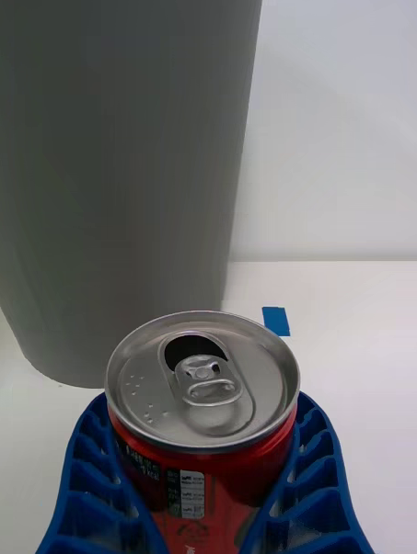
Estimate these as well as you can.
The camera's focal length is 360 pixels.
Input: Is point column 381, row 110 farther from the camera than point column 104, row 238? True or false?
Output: True.
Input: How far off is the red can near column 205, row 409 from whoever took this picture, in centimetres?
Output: Around 9.4 centimeters.
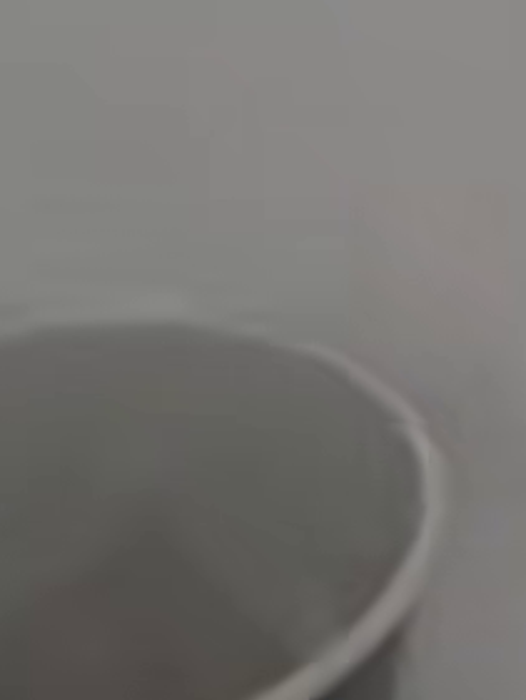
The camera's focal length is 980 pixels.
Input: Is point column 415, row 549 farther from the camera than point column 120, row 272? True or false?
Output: False.
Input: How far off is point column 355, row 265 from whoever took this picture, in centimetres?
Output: Around 35.7 centimeters.
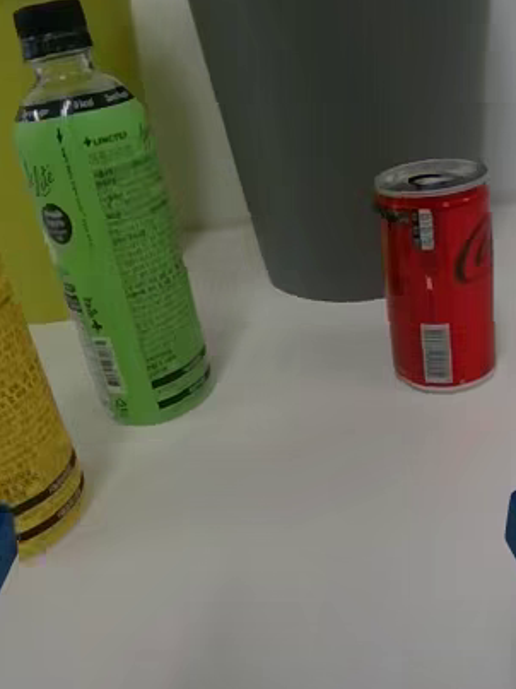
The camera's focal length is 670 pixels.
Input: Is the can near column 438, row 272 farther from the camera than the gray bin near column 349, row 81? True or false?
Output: False.
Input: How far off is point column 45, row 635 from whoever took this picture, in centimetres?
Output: Around 24.9 centimeters.
